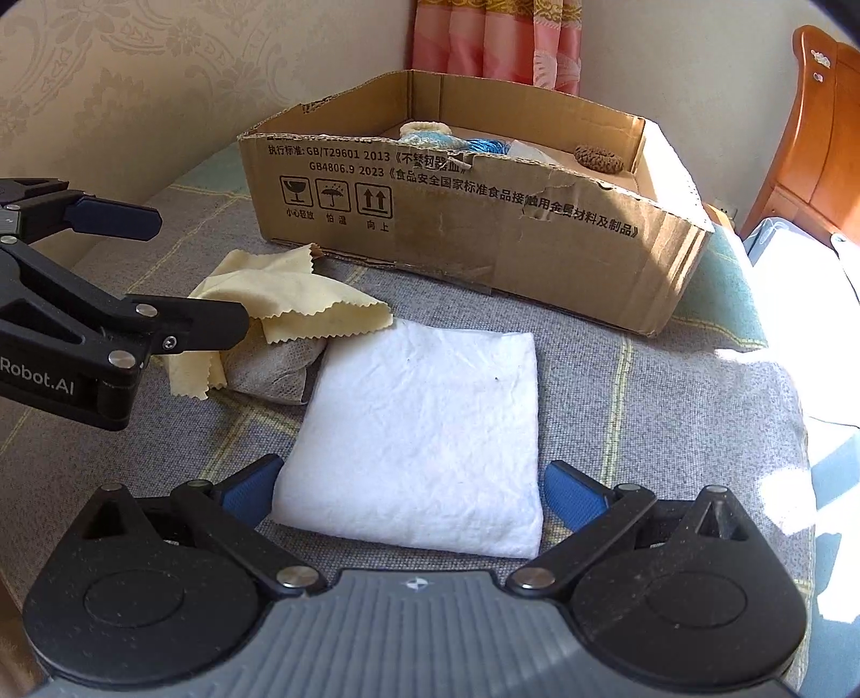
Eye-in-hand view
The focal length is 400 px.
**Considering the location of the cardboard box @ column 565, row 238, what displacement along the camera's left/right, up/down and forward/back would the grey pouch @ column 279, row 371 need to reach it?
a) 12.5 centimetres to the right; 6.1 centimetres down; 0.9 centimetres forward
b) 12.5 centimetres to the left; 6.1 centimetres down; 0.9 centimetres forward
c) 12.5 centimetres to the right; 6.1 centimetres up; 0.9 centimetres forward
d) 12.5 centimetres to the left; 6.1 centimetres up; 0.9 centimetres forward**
c

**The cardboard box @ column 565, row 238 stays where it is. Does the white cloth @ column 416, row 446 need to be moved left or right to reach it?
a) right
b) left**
a

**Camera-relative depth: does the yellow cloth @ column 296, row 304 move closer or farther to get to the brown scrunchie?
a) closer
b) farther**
b

